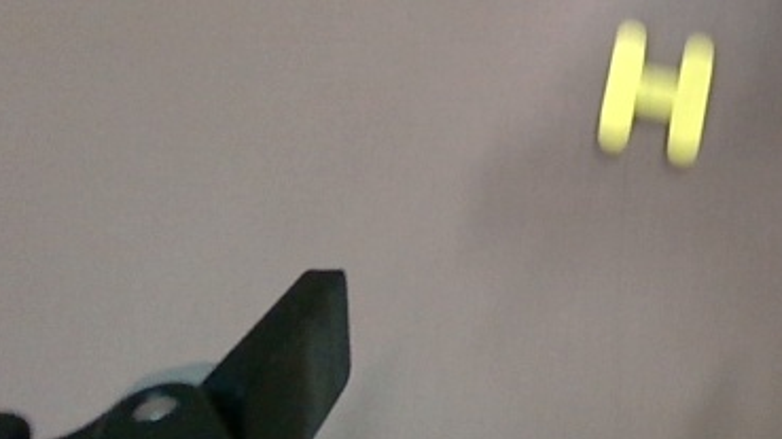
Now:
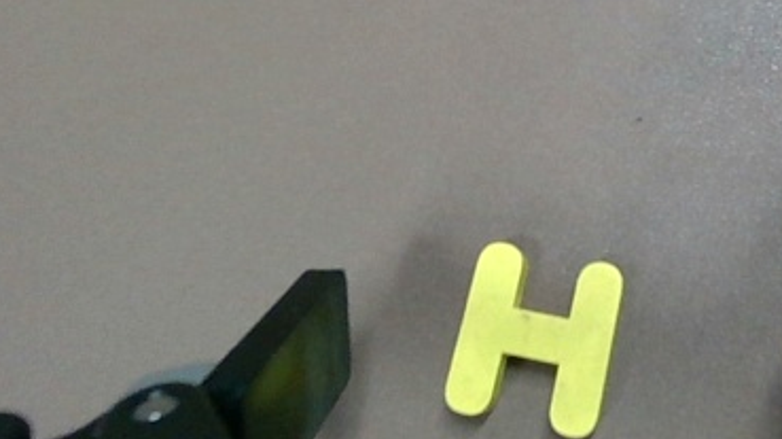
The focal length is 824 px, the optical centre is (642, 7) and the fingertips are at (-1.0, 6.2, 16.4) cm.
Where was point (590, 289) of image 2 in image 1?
[692, 56]
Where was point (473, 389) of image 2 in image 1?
[615, 136]
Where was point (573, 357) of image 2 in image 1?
[681, 110]
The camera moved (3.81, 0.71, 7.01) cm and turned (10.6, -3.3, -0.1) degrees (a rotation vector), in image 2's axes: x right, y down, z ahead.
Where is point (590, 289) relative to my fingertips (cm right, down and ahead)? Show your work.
Match in image 1: (692, 56)
Lens distortion: small
Corrected for the turn = (692, 56) rotated by (-10.6, 3.3, 0.1) degrees = (742, 213)
Disparity in x = 742 - 590 = 152 px
Pixels from centre = 742 - 642 = 100 px
Depth = (focal length · move right - pixels from centre · move ahead) / disparity = (824 · 3.81 - 100 · 7.01) / 152 = (3139.44 - 701) / 152 = 2438.44 / 152 = 16.0 cm
Right of the camera = (x - centre x) · depth / focal length = (590 - 642) · 16.0 / 824 = -1.0 cm
Down from the camera = (y - centre y) · depth / focal length = (289 - 7) · 16.0 / 824 = 5.5 cm
Offset = (right, down, depth) - fingertips = (-1.0, 5.5, 16.0) - (-1.0, 6.2, 16.4) = (0.0, -0.7, -0.4) cm
Between the fingers? yes
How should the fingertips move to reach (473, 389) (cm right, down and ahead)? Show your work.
Match in image 1: (615, 136)
Lens distortion: small
Corrected for the turn = (615, 136) rotated by (-10.6, 3.3, 0.1) degrees = (662, 299)
Disparity in x = 662 - 473 = 189 px
Pixels from centre = 662 - 642 = 20 px
Depth = (focal length · move right - pixels from centre · move ahead) / disparity = (824 · 3.81 - 20 · 7.01) / 189 = (3139.44 - 140.2) / 189 = 2999.24 / 189 = 15.9 cm
Right of the camera = (x - centre x) · depth / focal length = (473 - 642) · 15.9 / 824 = -3.3 cm
Down from the camera = (y - centre y) · depth / focal length = (389 - 7) · 15.9 / 824 = 7.4 cm
Offset = (right, down, depth) - fingertips = (-3.3, 7.4, 15.9) - (-1.0, 6.2, 16.4) = (-2.3, 1.2, -0.5) cm
Between the fingers? maybe
